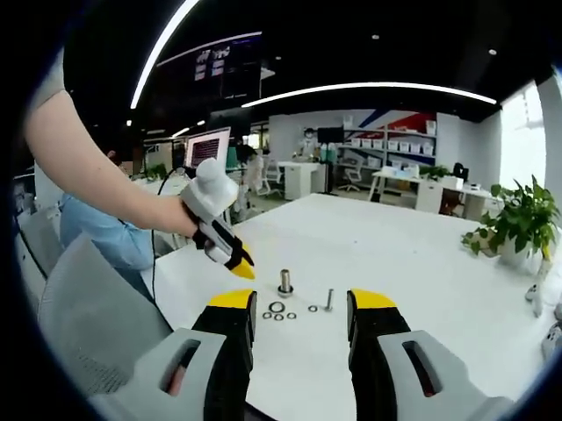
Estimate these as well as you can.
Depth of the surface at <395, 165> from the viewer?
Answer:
476.3 cm.
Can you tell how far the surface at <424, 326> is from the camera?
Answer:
25.5 cm.
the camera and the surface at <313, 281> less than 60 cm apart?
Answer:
Yes.
